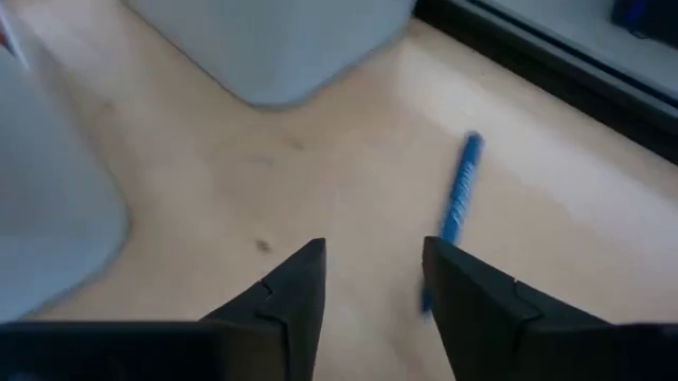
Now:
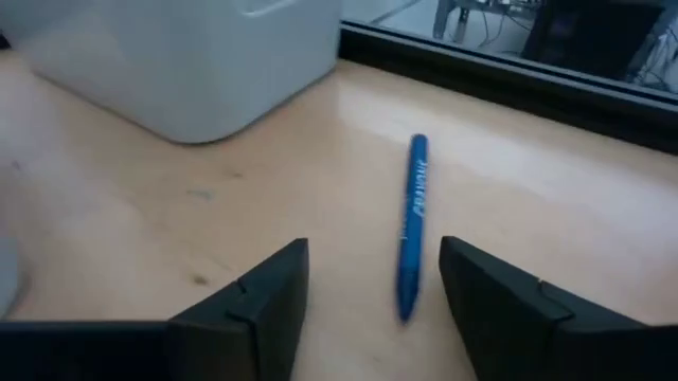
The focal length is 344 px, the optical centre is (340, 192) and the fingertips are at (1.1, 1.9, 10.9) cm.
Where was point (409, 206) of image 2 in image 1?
[449, 210]
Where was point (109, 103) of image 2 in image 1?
[188, 52]
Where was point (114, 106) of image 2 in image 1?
[192, 56]
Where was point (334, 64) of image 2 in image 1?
[404, 26]
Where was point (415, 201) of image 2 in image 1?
[455, 206]
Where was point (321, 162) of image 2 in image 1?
[377, 144]
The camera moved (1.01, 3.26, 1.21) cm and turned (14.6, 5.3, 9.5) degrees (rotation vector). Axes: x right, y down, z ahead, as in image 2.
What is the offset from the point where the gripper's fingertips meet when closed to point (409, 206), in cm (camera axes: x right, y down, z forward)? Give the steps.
Same point in image 1: (449, 210)
Lens distortion: small
Without the rotation = (449, 210) rotated by (-14.6, -5.3, -9.5) degrees = (427, 283)
Parallax in y = 283 - 206 = 77 px
Pixels from centre = 283 - 192 = 91 px
Depth = (focal length * move down - pixels from centre * move ahead) / parallax = (344 * 3.26 - 91 * 1.21) / 77 = (1121.44 - 110.11) / 77 = 1011.33 / 77 = 13.1 cm
Right of the camera = (x - centre x) * depth / focal length = (409 - 340) * 13.1 / 344 = 2.6 cm
Down from the camera = (y - centre y) * depth / focal length = (206 - 192) * 13.1 / 344 = 0.5 cm
From the fingertips = (right, down, depth) - fingertips = (2.6, 0.5, 13.1) - (1.1, 1.9, 10.9) = (1.5, -1.4, 2.2) cm
Between the fingers? no
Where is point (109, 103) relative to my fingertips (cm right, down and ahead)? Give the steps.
Same point in image 1: (188, 52)
Lens distortion: small
Without the rotation = (188, 52) rotated by (-14.6, -5.3, -9.5) degrees = (145, 171)
Parallax in y = 171 - 103 = 68 px
Pixels from centre = 171 - 192 = -21 px
Depth = (focal length * move down - pixels from centre * move ahead) / parallax = (344 * 3.26 - (-21) * 1.21) / 68 = (1121.44 - (-25.41)) / 68 = 1146.85 / 68 = 16.9 cm
Right of the camera: about -11.5 cm
Down from the camera: about -4.5 cm
From the fingertips = (right, down, depth) - fingertips = (-11.5, -4.5, 16.9) - (1.1, 1.9, 10.9) = (-12.6, -6.4, 6.0) cm
Between the fingers? no
